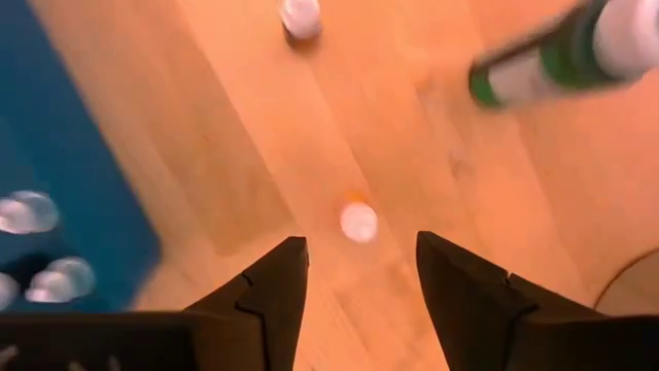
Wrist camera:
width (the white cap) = 1.7 centimetres
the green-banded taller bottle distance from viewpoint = 12.3 centimetres
